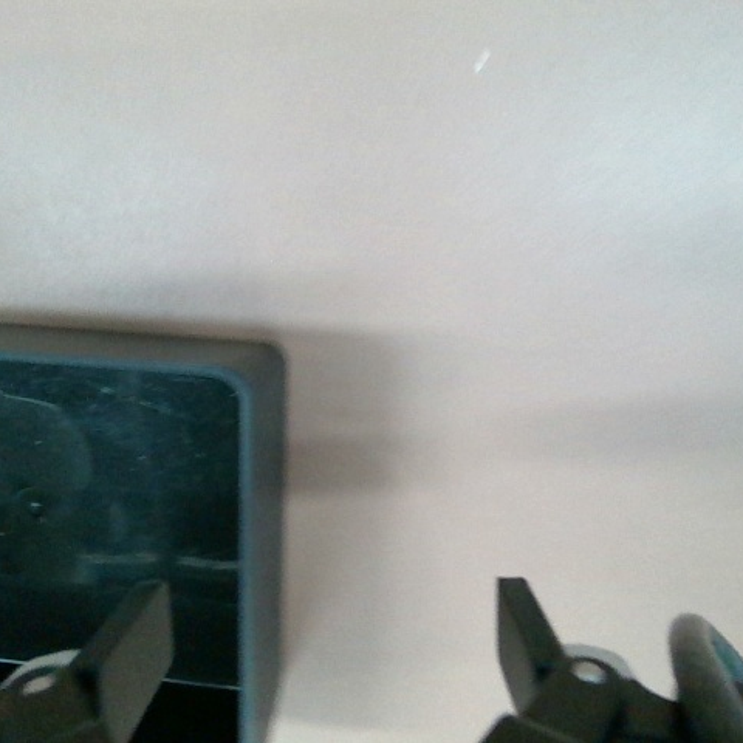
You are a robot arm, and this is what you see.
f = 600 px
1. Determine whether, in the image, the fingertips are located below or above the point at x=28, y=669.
Above.
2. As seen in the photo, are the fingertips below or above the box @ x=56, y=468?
Below.
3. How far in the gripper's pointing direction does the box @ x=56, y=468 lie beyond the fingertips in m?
0.178 meters.
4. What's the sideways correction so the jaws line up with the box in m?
Left by 0.168 meters.
